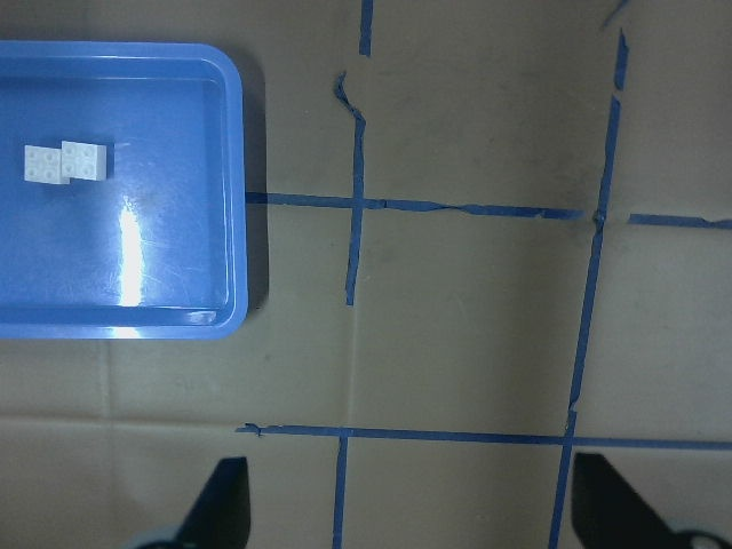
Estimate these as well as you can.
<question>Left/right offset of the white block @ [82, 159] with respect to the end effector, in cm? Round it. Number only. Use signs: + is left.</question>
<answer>27</answer>
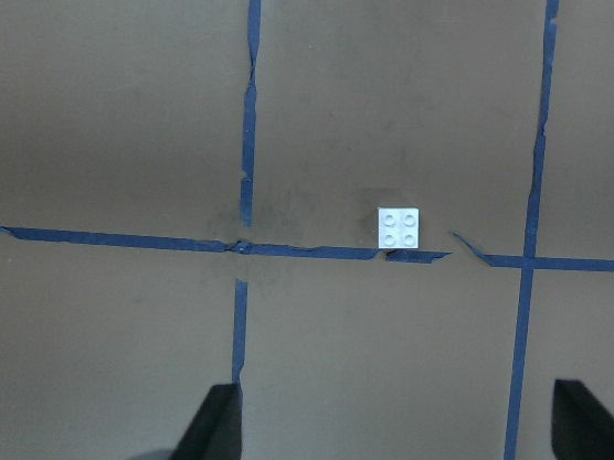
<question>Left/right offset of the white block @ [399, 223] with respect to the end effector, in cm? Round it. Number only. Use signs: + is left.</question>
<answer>-2</answer>
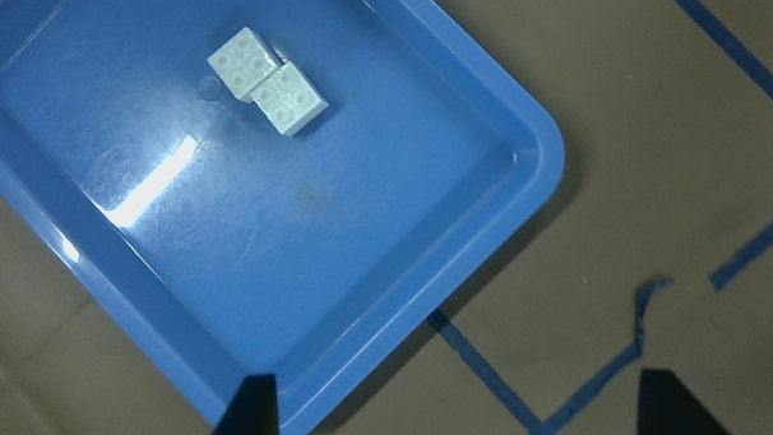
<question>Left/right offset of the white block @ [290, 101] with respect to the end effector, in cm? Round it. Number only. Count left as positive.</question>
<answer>8</answer>
